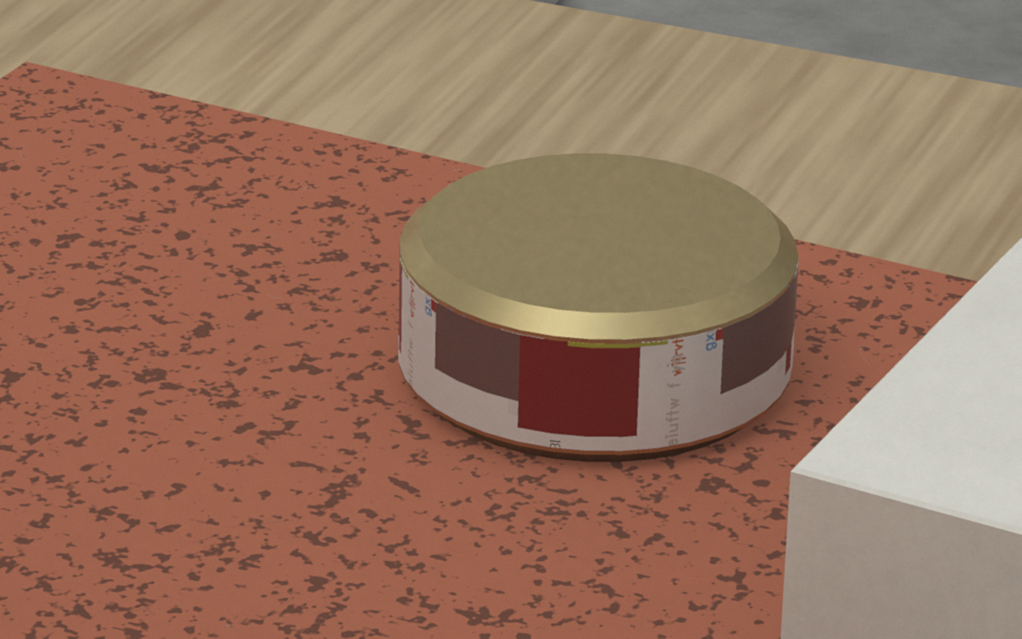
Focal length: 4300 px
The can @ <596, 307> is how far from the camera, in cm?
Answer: 88.2 centimetres
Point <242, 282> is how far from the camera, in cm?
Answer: 96.6 centimetres
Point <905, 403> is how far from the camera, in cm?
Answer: 82.2 centimetres
